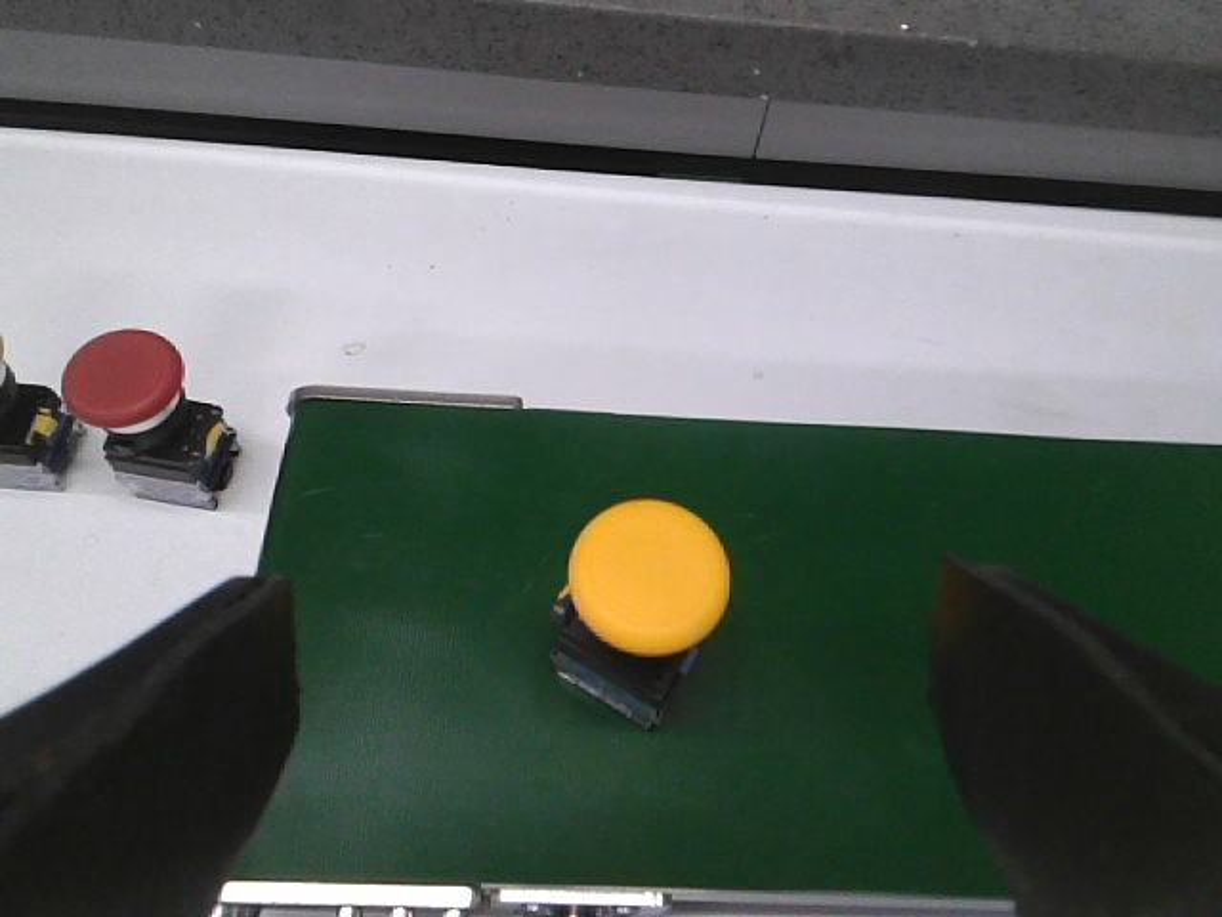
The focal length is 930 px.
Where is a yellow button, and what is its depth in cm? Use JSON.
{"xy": [646, 562], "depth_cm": 22.7}
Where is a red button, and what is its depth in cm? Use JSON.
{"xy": [125, 377], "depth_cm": 31.0}
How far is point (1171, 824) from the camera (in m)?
0.070
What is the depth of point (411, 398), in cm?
31.9
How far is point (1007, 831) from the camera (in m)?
0.089
